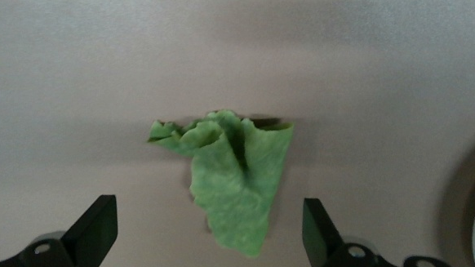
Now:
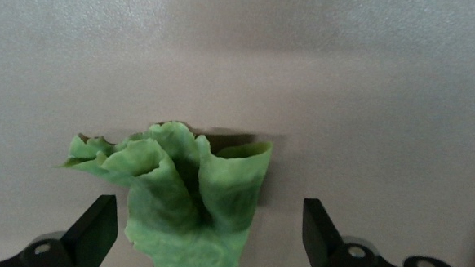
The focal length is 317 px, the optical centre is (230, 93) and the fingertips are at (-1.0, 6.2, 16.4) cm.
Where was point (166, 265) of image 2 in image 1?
[218, 214]
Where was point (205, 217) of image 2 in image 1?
[249, 174]
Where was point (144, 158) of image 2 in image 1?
[206, 134]
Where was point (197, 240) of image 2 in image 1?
[242, 191]
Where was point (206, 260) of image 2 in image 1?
[248, 206]
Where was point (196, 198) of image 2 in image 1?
[241, 163]
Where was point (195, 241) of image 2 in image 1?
[241, 191]
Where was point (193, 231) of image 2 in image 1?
[240, 184]
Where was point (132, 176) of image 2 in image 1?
[197, 148]
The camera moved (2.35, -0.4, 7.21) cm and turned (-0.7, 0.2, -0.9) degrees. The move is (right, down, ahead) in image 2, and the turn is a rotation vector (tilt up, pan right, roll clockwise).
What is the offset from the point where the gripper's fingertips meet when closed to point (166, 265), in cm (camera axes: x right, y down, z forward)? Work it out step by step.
In image 1: (218, 214)
Lens distortion: small
With the camera's turn undone = (218, 214) rotated by (0.7, -0.2, 0.9) degrees = (215, 209)
Parallax in y = 209 - 265 = -56 px
Pixels from centre = 209 - 93 = 116 px
Depth = (focal length * move down - pixels from centre * move ahead) / parallax = (317 * (-0.4) - 116 * 7.21) / (-56) = (-126.8 - 836.36) / (-56) = -963.16 / (-56) = 17.2 cm
Right of the camera = (x - centre x) * depth / focal length = (166 - 230) * 17.2 / 317 = -3.5 cm
Down from the camera = (y - centre y) * depth / focal length = (265 - 93) * 17.2 / 317 = 9.3 cm
Offset = (right, down, depth) - fingertips = (-3.5, 9.3, 17.2) - (-1.0, 6.2, 16.4) = (-2.5, 3.1, 0.8) cm
Would the fingertips close on that exact spot? no
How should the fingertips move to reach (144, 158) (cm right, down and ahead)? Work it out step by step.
In image 1: (206, 134)
Lens distortion: small
With the camera's turn undone = (206, 134) rotated by (0.7, -0.2, 0.9) degrees = (204, 130)
Parallax in x = 204 - 144 = 60 px
Pixels from centre = 204 - 230 = -26 px
Depth = (focal length * move right - pixels from centre * move ahead) / parallax = (317 * 2.35 - (-26) * 7.21) / 60 = (744.95 - (-187.46)) / 60 = 932.41 / 60 = 15.5 cm
Right of the camera = (x - centre x) * depth / focal length = (144 - 230) * 15.5 / 317 = -4.2 cm
Down from the camera = (y - centre y) * depth / focal length = (158 - 93) * 15.5 / 317 = 3.2 cm
Offset = (right, down, depth) - fingertips = (-4.2, 3.2, 15.5) - (-1.0, 6.2, 16.4) = (-3.2, -3.0, -0.9) cm
Would the fingertips close on that exact spot? no
